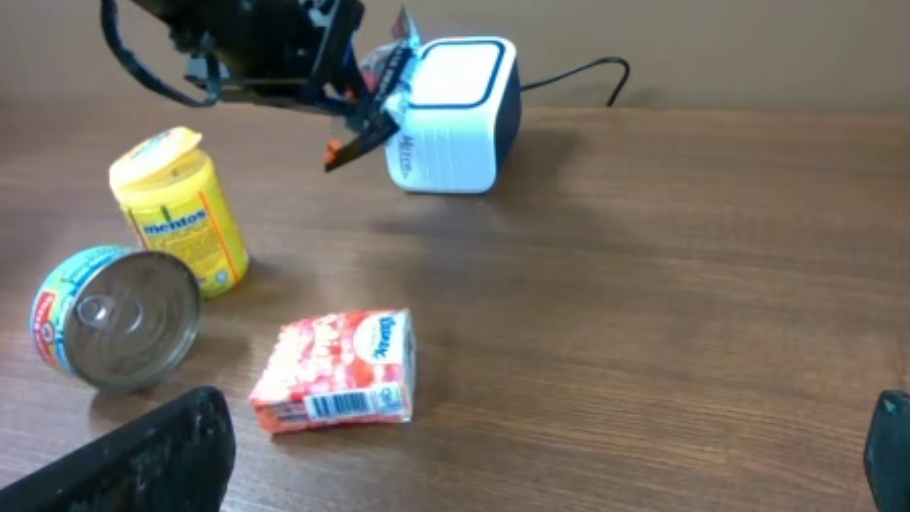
the tin can @ (116, 301) lateral side vs the fingertips: left
gripper tip distance to the yellow-capped bottle (mm): 364
the tin can @ (116, 301) forward separation from the jaw tips along the gripper's axis (mm): 207
